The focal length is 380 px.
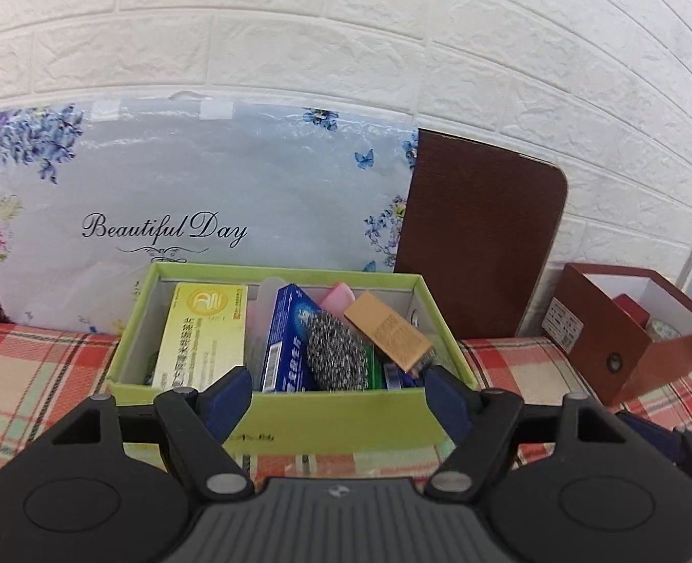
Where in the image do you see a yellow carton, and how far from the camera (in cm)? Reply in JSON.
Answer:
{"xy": [205, 327], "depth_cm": 28.9}

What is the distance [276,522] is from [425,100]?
377 mm

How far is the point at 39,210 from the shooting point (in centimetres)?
29.2

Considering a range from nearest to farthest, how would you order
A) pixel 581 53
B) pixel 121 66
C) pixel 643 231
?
pixel 121 66 < pixel 581 53 < pixel 643 231

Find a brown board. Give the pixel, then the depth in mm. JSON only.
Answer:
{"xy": [477, 230], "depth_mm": 405}

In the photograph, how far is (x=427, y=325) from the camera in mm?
373

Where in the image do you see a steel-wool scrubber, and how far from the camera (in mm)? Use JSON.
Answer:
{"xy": [336, 351], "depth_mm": 285}

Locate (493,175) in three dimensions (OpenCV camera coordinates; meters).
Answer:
(0.157, -0.113, 0.375)

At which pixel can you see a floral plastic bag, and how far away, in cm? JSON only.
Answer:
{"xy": [190, 189], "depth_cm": 32.2}

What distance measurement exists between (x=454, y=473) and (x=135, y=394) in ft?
0.77

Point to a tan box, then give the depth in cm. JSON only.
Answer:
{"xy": [390, 333], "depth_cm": 30.8}

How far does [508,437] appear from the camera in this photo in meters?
0.08

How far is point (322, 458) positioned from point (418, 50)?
0.39 m

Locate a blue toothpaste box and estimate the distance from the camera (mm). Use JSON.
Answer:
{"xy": [288, 343], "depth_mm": 287}

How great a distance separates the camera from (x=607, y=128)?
0.39 meters

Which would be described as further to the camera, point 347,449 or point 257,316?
point 257,316

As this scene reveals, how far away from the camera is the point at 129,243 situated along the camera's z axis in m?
0.34

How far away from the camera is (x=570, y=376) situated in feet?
1.39

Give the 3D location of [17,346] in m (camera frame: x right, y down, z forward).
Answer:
(-0.380, 0.076, 0.315)

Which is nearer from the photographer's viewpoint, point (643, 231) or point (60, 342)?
point (60, 342)

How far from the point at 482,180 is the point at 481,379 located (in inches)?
8.67

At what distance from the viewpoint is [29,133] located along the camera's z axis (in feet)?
0.83

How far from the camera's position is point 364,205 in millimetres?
365
